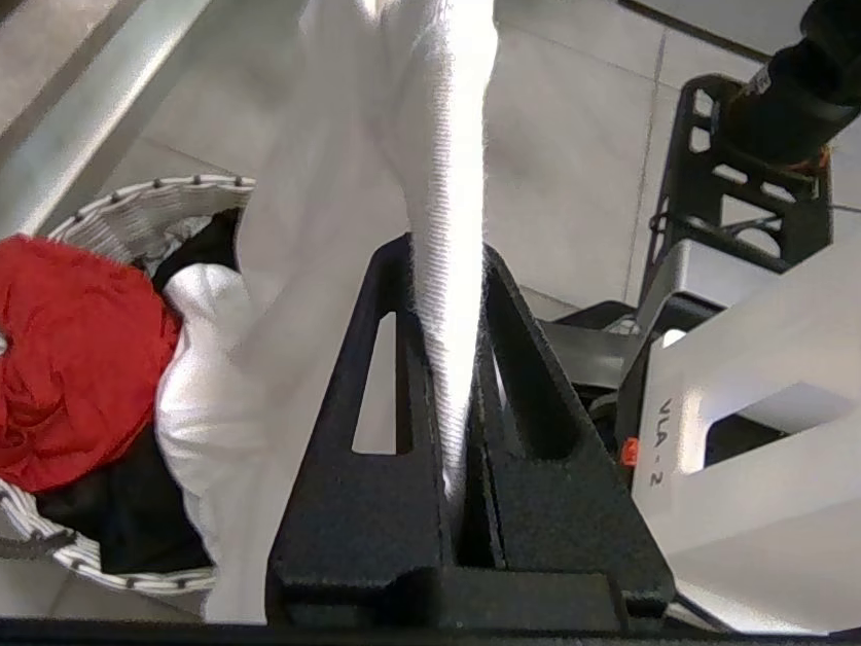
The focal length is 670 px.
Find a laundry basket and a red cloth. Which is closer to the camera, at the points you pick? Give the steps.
Laundry basket: pixel (123, 227), depth ≈ 66.1 cm
Red cloth: pixel (78, 313), depth ≈ 54.6 cm
Depths: 54.6 < 66.1
Answer: red cloth
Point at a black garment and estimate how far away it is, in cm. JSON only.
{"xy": [119, 505], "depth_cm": 52.6}
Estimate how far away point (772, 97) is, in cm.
56.2
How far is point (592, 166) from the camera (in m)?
1.227
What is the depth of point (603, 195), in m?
1.194
